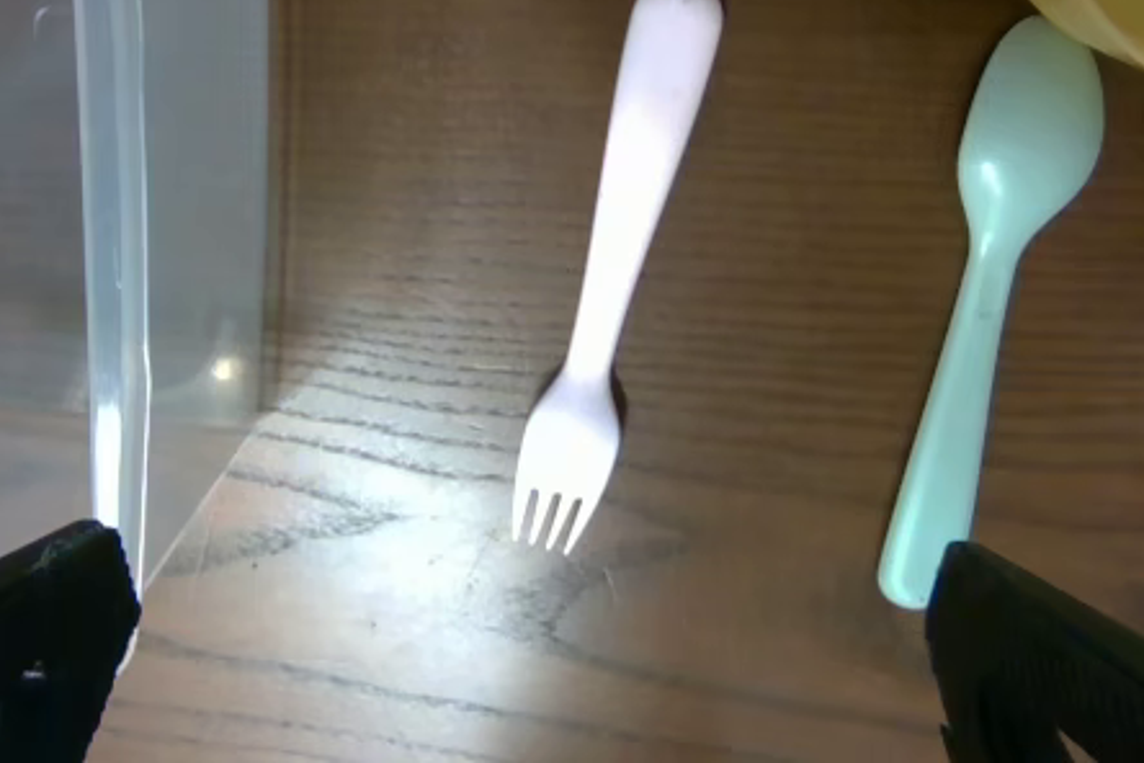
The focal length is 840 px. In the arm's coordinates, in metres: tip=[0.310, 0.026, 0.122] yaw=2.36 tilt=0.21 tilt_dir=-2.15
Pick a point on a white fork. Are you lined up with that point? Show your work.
White fork: pixel (573, 431)
Where the gripper would land: (543, 318)
Error right in the image ≈ 0.008 m
Error up in the image ≈ -0.030 m
Image right, in the arm's axes = (cos(yaw), sin(yaw)) = (cos(2.36), sin(2.36)) = (-0.710, 0.704)
Image up, in the arm's axes = (-sin(yaw), cos(yaw)) = (-0.704, -0.710)
Move = error right × image right + error up × image up = 0.008 × (-0.710, 0.704) + (-0.030) × (-0.704, -0.710) = (0.015, 0.027) m
Target = tip + move = (0.310, 0.026) + (0.015, 0.027) = (0.325, 0.053) m
Length of the move = √(0.015² + 0.027²) = 0.031 m
Lined up (within 0.02 m)? 0.031 ≥ 0.02, so no
